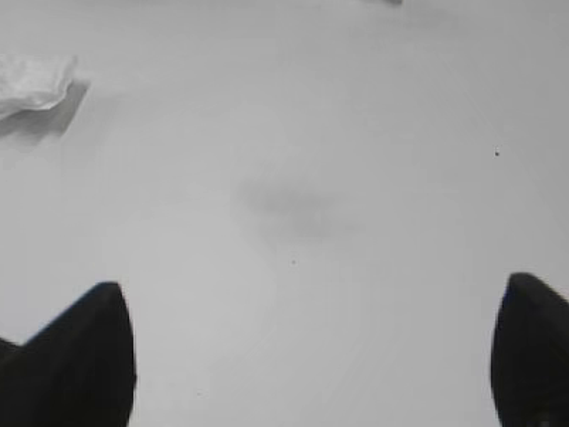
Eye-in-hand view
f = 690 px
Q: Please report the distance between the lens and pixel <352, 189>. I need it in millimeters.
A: Pixel <352, 189> sits about 356mm away.
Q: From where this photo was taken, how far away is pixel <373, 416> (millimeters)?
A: Close to 302mm.
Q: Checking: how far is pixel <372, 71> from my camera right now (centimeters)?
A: Roughly 39.3cm.
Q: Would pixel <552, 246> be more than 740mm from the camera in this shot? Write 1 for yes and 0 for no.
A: 0
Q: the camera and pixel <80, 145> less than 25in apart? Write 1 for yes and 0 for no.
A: 1
